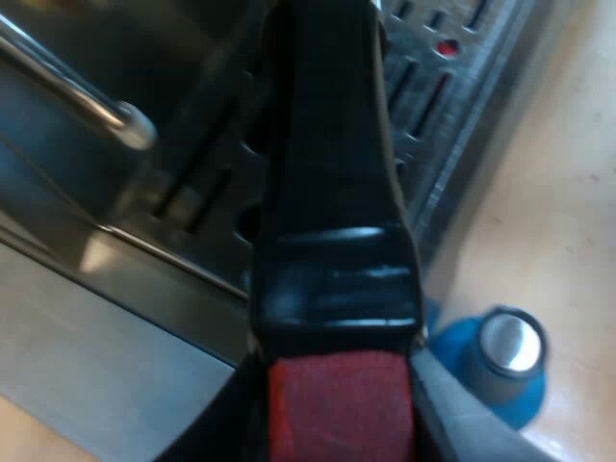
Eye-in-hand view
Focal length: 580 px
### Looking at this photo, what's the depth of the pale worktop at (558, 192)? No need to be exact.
Roughly 29 cm from the viewpoint.

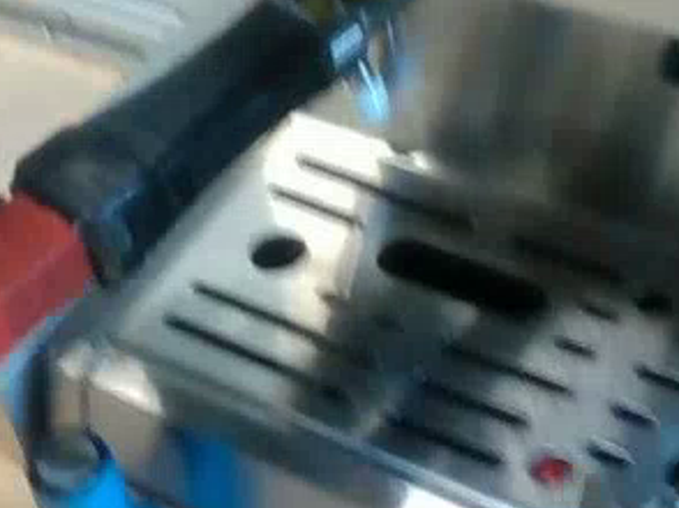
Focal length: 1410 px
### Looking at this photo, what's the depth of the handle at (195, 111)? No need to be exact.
Roughly 32 cm from the viewpoint.

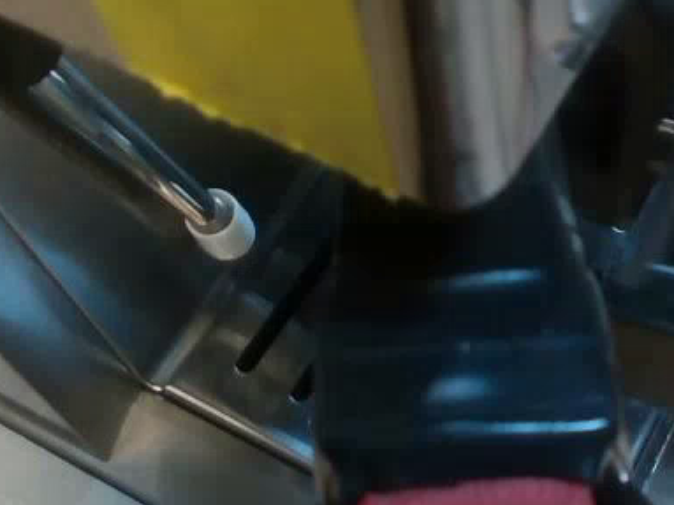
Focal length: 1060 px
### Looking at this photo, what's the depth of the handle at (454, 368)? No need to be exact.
Roughly 9 cm from the viewpoint.

